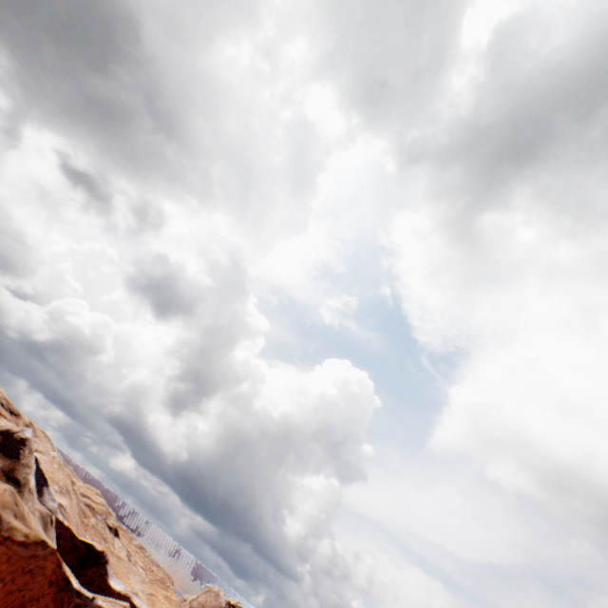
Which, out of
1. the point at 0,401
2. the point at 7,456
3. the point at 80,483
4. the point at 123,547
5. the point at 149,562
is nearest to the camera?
the point at 7,456

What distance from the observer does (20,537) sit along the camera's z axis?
327 inches

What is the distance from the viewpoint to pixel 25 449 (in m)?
21.1

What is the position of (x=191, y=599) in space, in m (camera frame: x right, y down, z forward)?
(-16.03, 42.13, 43.28)

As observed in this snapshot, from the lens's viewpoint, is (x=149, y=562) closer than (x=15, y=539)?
No

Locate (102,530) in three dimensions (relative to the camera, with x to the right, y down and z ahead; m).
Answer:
(-22.76, 25.55, 34.28)

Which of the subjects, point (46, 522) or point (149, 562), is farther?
point (149, 562)

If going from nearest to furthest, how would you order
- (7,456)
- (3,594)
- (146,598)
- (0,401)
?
(3,594) → (7,456) → (146,598) → (0,401)

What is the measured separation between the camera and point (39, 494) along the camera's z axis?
84.4 feet

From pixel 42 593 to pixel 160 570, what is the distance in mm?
61301

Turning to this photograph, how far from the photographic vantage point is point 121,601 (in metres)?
15.3

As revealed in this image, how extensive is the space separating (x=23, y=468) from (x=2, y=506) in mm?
16915

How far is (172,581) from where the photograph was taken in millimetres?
53344

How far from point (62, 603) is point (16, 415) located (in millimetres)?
52489

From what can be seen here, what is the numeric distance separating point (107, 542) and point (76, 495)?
22.0 feet

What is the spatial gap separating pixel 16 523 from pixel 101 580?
79.6ft

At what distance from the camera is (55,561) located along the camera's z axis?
9.17 metres

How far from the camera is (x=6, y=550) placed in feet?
25.9

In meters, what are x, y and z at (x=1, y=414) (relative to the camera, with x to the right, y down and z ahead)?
(-43.17, 15.79, 43.38)

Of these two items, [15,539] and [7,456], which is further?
[7,456]

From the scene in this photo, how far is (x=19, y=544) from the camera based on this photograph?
8281mm

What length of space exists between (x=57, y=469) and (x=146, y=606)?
14.9m

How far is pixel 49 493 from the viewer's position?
26219mm
